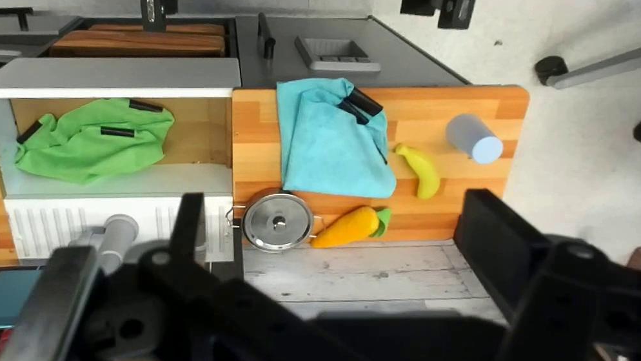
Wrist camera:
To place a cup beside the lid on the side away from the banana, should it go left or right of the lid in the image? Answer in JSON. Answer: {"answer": "left"}
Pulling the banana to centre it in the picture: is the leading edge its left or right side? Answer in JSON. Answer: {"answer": "left"}
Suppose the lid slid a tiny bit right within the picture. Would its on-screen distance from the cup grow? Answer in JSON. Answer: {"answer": "no"}
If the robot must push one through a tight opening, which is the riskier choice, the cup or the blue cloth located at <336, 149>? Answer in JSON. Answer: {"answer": "the blue cloth"}
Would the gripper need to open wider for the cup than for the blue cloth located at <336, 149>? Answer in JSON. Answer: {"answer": "no"}
